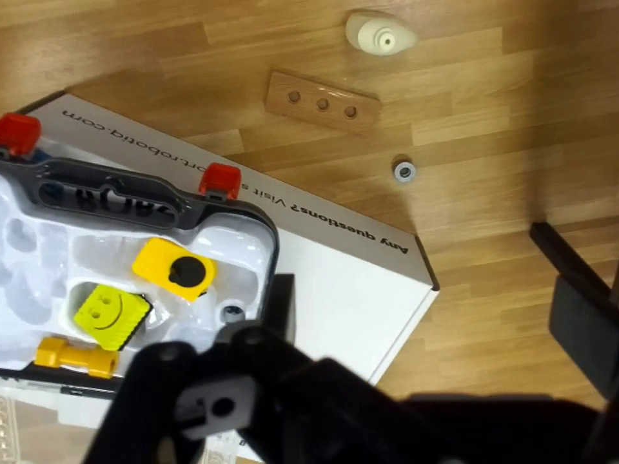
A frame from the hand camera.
The spot at pixel (117, 86) — depth, in centimeters? Answer in JSON.
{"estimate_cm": 48.7}
dist the spot at pixel (318, 125) to the spot at pixel (368, 236), in centimeters? Answer in JSON.
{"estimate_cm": 12.9}
what is distance of the spot at pixel (318, 125) to the camera
In centimeters, please. Answer in JSON.
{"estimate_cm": 50.1}
